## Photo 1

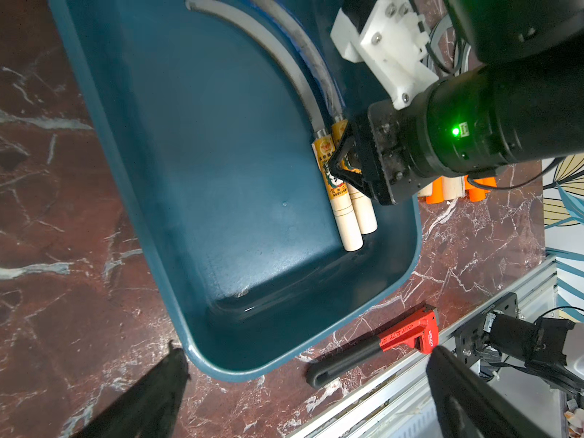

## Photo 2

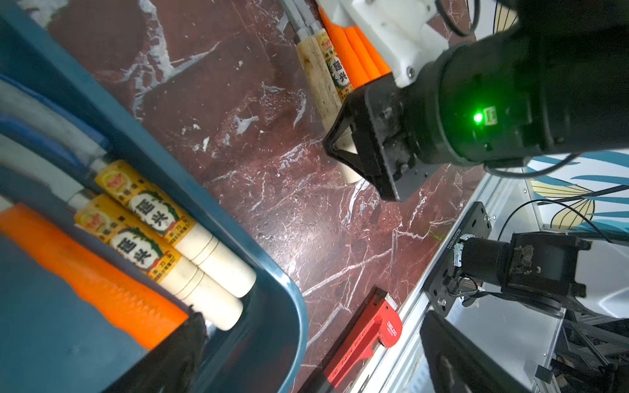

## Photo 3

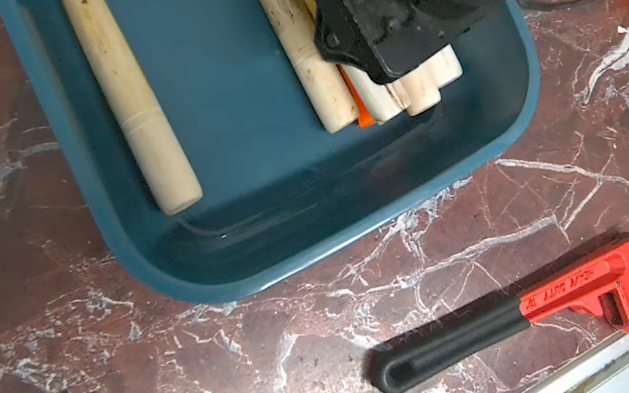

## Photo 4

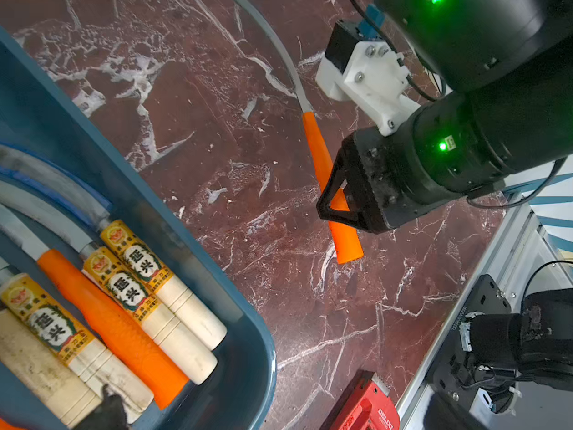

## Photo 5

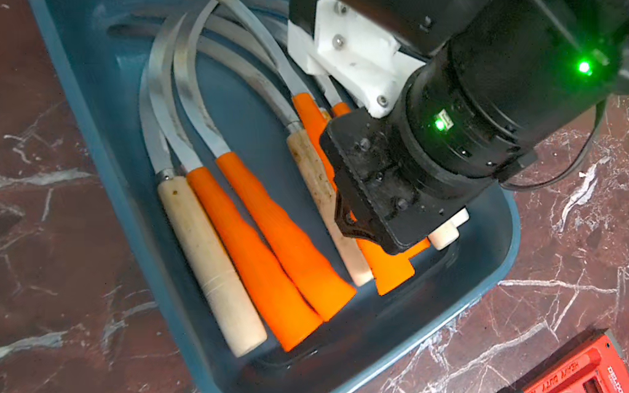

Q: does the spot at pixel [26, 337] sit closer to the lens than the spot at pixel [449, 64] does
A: Nope
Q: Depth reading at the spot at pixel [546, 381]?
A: The spot at pixel [546, 381] sits about 32.8 centimetres away.
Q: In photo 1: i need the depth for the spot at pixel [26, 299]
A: I'd estimate 19.3 centimetres.
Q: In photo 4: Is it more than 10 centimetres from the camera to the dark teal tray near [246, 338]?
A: Yep
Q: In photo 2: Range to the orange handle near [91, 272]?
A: That's 13.9 centimetres.
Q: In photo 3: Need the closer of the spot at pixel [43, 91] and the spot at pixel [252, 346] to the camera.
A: The nearer one is the spot at pixel [43, 91].
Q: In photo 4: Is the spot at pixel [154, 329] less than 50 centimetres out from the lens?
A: Yep
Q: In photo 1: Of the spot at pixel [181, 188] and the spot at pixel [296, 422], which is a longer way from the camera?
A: The more distant is the spot at pixel [296, 422].
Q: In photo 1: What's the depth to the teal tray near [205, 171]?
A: 23.2 centimetres.
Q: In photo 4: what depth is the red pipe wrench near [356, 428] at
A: Close to 29.9 centimetres.
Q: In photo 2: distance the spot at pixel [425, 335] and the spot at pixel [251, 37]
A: roughly 24.8 centimetres
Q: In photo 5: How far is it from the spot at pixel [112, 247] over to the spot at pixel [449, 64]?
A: I'd say 27.4 centimetres.
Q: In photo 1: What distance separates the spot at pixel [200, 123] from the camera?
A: That's 22.9 centimetres.
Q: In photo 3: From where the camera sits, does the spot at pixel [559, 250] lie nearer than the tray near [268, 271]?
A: Nope
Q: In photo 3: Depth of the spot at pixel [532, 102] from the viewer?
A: It's 27.1 centimetres away.
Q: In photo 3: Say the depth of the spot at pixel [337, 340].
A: 30.4 centimetres from the camera.
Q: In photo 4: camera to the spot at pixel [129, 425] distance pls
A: Looks like 21.5 centimetres.
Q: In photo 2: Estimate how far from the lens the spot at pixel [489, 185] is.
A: I'd say 43.4 centimetres.
